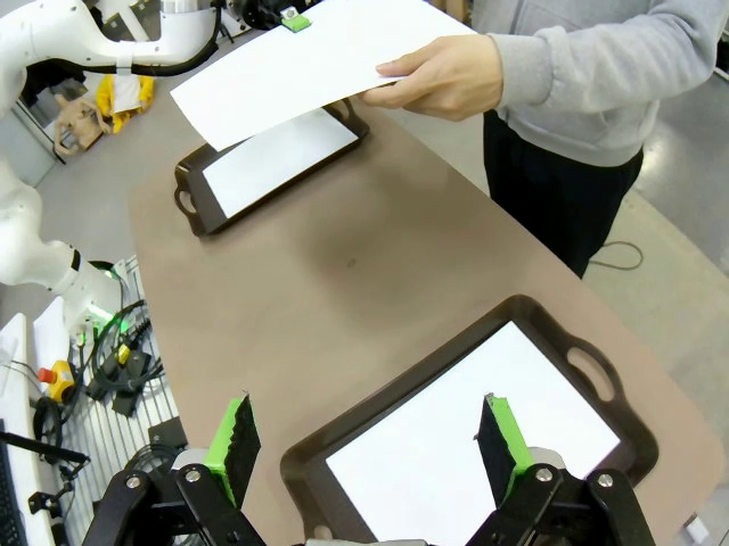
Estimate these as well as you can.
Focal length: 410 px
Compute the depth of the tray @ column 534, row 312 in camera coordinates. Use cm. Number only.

49.9

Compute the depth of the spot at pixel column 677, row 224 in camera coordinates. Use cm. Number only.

143.6

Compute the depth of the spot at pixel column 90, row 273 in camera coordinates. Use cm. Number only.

80.9

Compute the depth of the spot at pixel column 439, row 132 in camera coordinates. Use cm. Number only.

201.3

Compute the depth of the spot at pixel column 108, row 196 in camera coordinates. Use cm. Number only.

262.4

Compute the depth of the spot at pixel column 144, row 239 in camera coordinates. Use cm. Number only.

80.3

